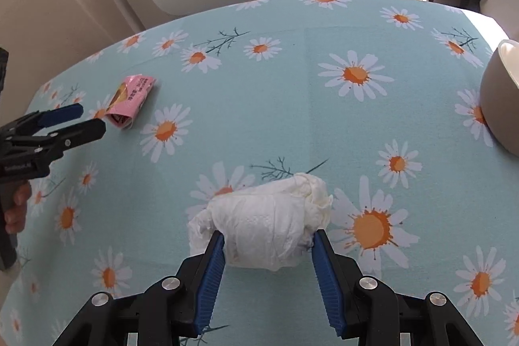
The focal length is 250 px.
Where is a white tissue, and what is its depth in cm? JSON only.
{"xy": [267, 224], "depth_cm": 11.1}
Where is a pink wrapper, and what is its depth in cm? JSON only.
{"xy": [127, 101], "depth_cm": 21.7}
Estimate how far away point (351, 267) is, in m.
0.089
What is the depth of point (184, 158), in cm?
20.2
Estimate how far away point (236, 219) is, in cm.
11.6
